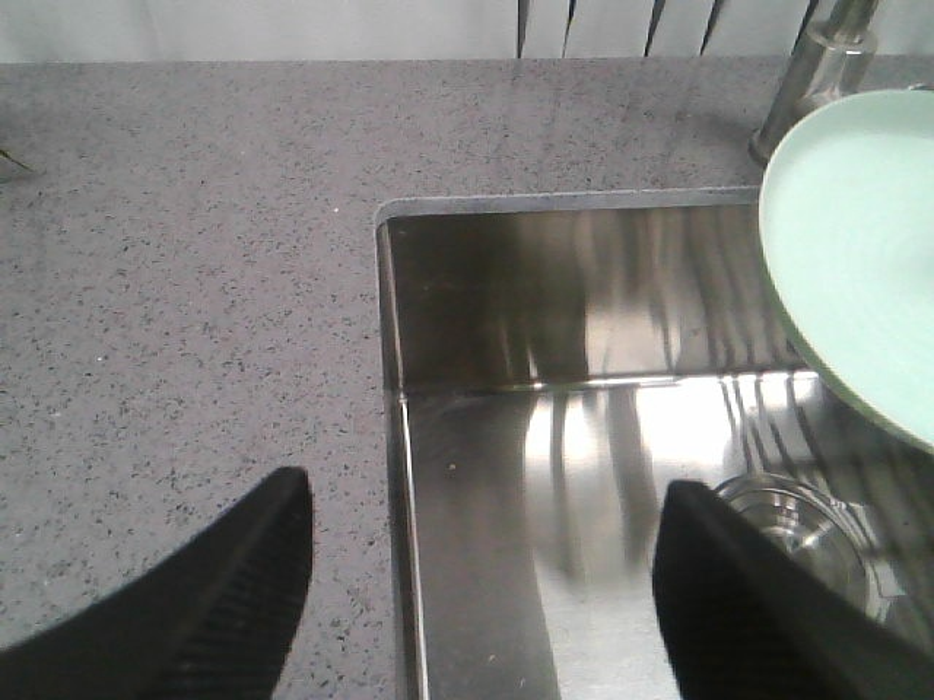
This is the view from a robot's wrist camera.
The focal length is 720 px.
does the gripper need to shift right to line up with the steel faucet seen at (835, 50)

Yes.

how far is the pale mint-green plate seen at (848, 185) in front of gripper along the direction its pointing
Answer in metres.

0.254

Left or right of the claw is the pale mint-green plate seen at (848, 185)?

right

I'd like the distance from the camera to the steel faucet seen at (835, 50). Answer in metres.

0.431

